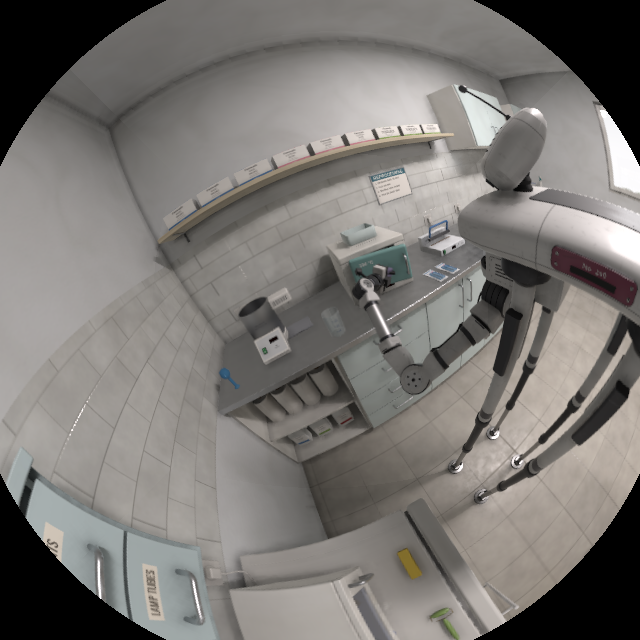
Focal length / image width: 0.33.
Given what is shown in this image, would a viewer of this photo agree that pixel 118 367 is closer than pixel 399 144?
Yes

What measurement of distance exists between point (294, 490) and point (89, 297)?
1.352 m

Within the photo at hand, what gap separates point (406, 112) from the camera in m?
0.953

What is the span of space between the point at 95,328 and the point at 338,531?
5.116 ft

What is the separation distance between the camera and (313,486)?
117.7cm

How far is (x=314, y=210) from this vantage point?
1.157m

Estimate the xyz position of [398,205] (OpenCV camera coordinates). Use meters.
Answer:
(0.550, -0.802, 1.283)

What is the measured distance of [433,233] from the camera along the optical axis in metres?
1.214

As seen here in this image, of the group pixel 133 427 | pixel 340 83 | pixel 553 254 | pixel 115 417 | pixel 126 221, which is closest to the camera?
pixel 553 254

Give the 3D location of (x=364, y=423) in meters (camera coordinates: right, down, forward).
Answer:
(0.311, 0.724, 1.355)

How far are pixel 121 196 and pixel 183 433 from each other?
1181 mm

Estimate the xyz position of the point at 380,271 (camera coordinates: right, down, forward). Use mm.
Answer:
(233, -187, 786)

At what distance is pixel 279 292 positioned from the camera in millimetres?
1015

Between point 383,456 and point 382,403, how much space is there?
0.412m

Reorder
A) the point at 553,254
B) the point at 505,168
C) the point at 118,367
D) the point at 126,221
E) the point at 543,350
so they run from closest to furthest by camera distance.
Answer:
the point at 553,254, the point at 505,168, the point at 118,367, the point at 126,221, the point at 543,350

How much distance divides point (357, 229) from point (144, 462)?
1326 mm

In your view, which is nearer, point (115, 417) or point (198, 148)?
point (115, 417)

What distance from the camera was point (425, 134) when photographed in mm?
880

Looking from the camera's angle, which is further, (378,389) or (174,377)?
(378,389)

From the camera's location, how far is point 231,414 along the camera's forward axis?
911 millimetres

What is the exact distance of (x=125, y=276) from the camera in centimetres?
58.9

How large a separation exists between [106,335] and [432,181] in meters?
2.068

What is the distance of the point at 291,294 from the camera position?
1.345 metres
